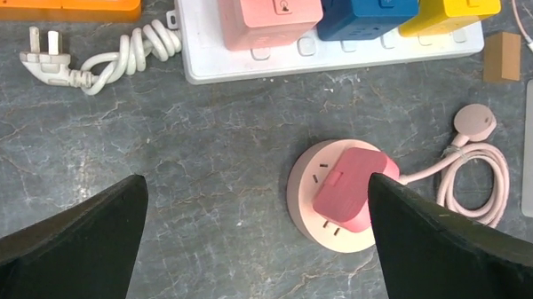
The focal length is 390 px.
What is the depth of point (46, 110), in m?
0.30
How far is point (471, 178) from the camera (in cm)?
41.4
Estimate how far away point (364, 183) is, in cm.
28.8
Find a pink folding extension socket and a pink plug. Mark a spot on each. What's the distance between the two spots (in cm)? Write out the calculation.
Pink folding extension socket: at (269, 17), depth ≈ 25.8 cm
Pink plug: at (339, 203), depth ≈ 29.5 cm
Gap in the image plane ≈ 14.3 cm
Depth gap = 29.5 - 25.8 = 3.7 cm
Total distance = √(gap in the image plane² + depth gap²) = √(14.3² + 3.7²) = 14.8 cm
